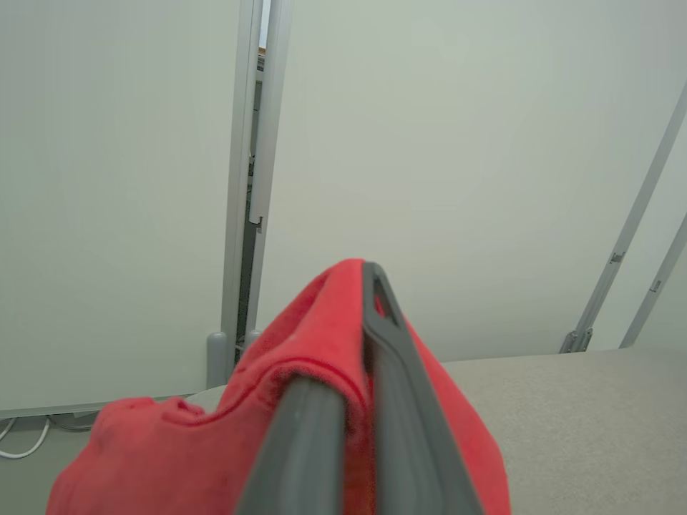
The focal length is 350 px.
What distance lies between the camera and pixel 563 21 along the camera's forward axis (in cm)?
64.0

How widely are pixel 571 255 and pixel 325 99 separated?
77.4 cm

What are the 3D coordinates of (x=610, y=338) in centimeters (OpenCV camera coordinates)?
(83.4, 25.5, 103.3)

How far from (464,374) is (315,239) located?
1.217ft

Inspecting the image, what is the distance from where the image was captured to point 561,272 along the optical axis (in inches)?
36.89

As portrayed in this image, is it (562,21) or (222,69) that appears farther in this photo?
(562,21)

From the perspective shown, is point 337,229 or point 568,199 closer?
point 337,229

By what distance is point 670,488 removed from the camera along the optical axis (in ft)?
1.224

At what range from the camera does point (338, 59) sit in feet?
1.901

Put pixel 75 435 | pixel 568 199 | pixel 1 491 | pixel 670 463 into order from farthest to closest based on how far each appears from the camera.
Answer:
pixel 568 199
pixel 75 435
pixel 1 491
pixel 670 463

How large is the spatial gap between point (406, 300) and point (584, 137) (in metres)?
0.561

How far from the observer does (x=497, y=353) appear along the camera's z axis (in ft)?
3.328

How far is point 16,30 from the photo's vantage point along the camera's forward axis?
1.502ft

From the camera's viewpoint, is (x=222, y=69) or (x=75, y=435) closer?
(x=222, y=69)

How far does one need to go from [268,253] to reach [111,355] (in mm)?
359

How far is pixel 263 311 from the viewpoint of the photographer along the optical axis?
0.747m

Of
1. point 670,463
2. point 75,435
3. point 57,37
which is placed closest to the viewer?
point 670,463

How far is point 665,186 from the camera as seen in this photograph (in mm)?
867

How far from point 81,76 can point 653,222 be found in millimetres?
1308

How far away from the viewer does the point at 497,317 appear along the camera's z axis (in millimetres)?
944

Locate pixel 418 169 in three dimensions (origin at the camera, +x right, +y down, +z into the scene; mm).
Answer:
(150, -177, 699)

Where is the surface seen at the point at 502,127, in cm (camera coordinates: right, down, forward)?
(33.0, -27.0, 70.5)

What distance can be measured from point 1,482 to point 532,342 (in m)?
1.269
